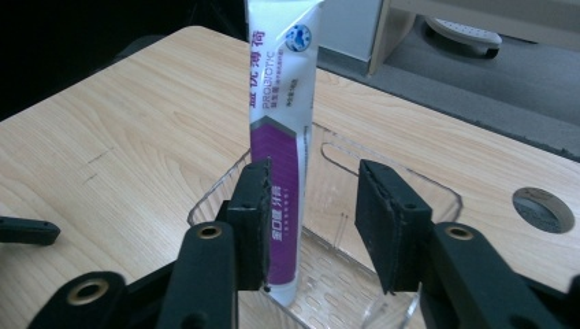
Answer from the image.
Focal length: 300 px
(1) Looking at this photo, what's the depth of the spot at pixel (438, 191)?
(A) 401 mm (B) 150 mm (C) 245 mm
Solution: B
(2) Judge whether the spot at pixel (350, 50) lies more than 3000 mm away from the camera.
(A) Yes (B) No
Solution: B
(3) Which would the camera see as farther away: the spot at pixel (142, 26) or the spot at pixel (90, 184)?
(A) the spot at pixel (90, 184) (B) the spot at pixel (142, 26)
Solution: B
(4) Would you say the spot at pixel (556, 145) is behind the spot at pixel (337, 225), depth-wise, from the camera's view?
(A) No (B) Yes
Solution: B
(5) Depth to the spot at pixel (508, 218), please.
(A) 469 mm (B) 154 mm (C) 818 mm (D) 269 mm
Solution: D
